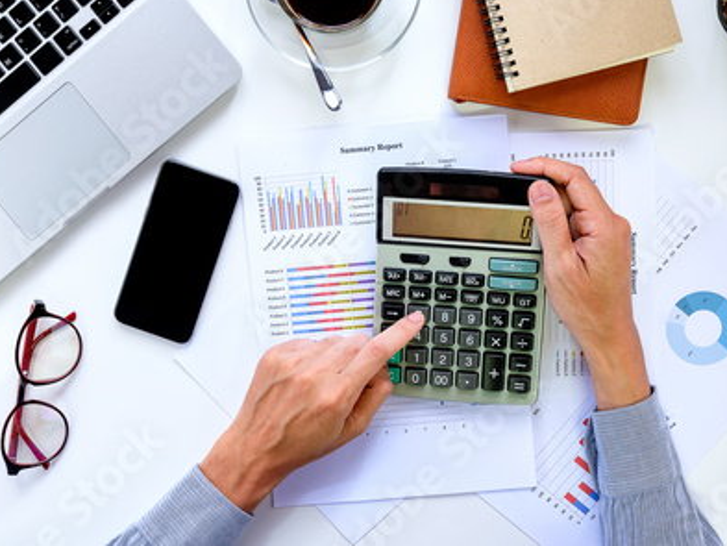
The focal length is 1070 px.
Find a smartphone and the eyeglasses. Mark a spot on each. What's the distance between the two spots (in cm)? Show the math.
Smartphone: pixel (176, 252), depth ≈ 86.1 cm
Eyeglasses: pixel (39, 369), depth ≈ 88.0 cm
Difference in the image plane ≈ 15.1 cm
Depth difference = 88.0 - 86.1 = 1.9 cm
Straight-line distance = √(difference in the image plane² + depth difference²) = √(15.1² + 1.9²) = 15.2 cm
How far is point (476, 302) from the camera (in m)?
0.829
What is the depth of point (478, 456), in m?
0.868
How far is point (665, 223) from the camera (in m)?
0.868
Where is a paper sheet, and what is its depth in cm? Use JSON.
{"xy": [687, 354], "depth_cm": 86.9}
